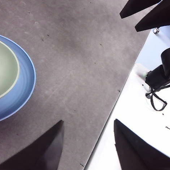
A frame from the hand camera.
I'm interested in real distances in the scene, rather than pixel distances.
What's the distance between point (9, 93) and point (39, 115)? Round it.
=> 7 cm
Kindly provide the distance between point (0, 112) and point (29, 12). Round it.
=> 29 cm
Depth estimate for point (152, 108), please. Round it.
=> 49 cm
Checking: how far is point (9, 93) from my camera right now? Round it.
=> 31 cm
